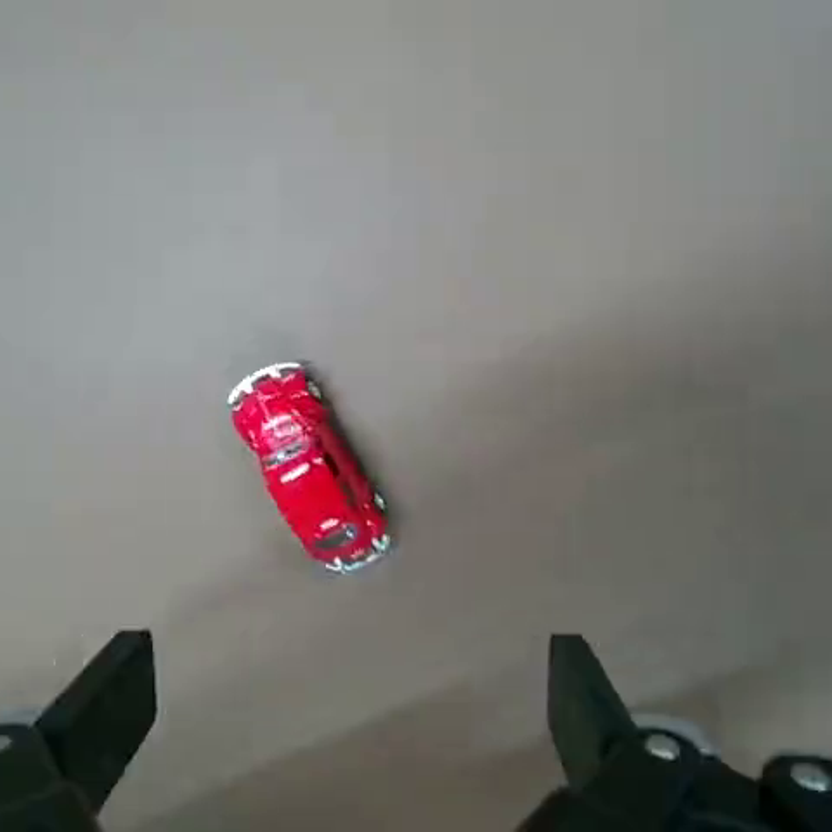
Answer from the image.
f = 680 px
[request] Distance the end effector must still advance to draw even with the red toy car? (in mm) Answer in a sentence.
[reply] The red toy car lies ahead of the gripper tips, along the gripper axis, by 182 millimeters.
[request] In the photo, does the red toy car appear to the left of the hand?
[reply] Yes.
